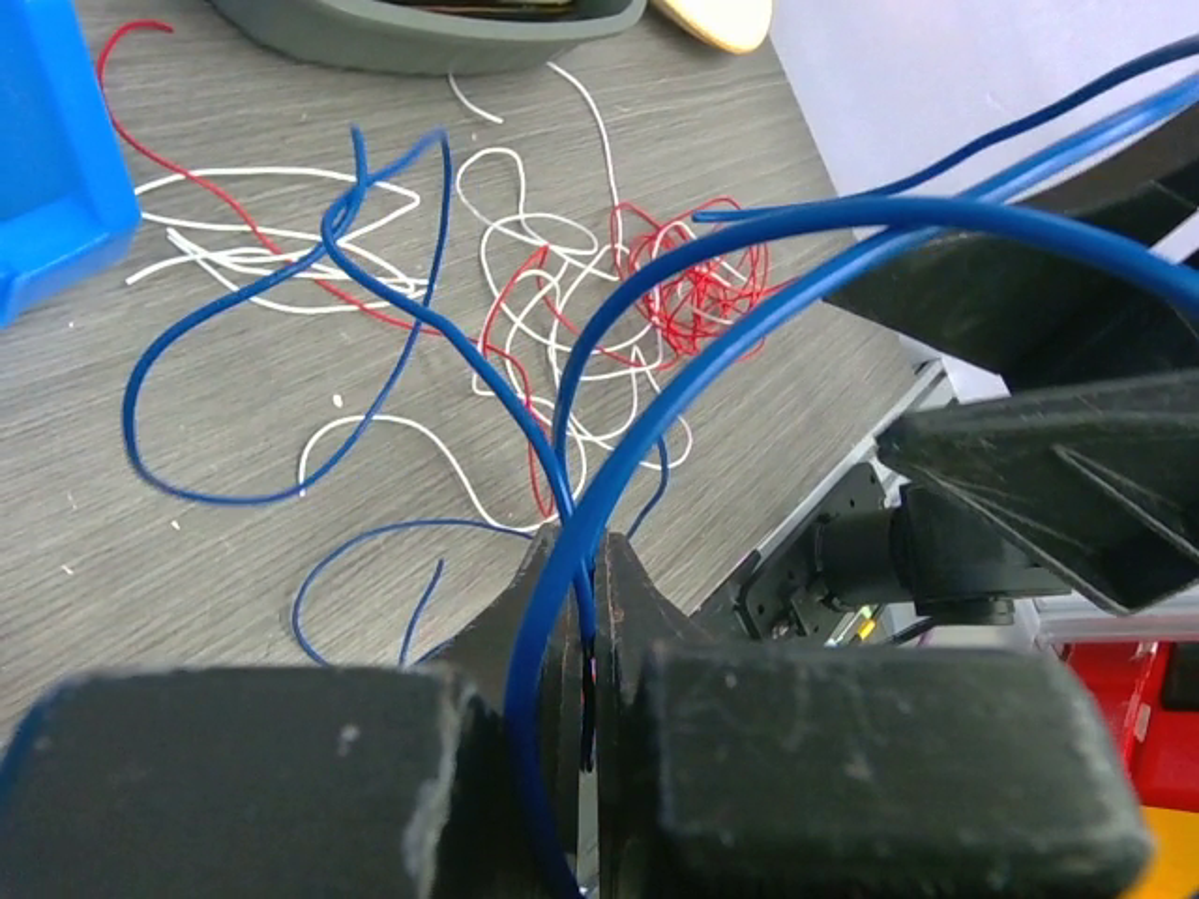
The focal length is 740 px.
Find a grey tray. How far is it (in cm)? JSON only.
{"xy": [371, 36], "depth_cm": 30.6}
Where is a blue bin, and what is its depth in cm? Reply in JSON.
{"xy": [68, 205], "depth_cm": 21.1}
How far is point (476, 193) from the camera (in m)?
0.384
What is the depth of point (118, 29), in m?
0.283
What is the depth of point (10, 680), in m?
0.224
